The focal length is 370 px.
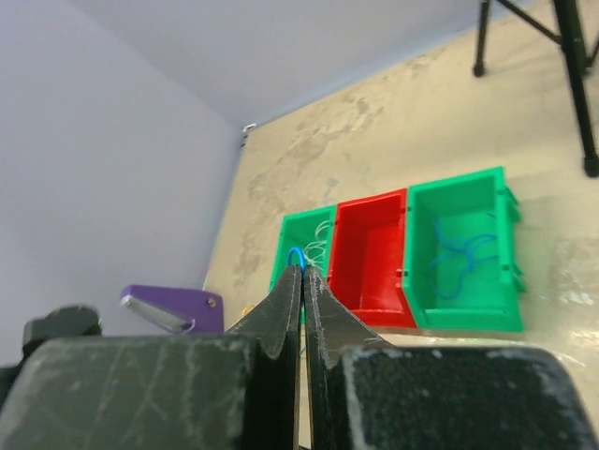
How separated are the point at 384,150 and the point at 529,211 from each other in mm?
278

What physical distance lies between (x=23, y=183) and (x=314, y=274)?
2.597 ft

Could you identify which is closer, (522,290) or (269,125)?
(522,290)

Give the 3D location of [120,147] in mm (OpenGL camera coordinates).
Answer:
(-428, 190, -837)

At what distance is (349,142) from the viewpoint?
735mm

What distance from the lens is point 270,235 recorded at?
0.789 metres

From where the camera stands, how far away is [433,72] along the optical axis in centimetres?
65.6

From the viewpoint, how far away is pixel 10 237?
672 mm

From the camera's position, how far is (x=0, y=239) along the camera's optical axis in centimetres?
66.1

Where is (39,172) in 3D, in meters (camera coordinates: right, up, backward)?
(-0.526, 0.115, -0.717)

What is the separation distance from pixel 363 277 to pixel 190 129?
65.9 centimetres

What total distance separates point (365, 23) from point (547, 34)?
349 mm

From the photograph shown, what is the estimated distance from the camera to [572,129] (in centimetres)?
45.9

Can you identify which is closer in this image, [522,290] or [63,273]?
[522,290]

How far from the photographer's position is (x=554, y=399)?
30 mm

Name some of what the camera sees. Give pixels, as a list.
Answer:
- pale blue cable [302,257]

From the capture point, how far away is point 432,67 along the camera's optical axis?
26.08 inches

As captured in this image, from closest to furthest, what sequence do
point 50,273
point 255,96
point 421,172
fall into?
point 421,172 < point 50,273 < point 255,96
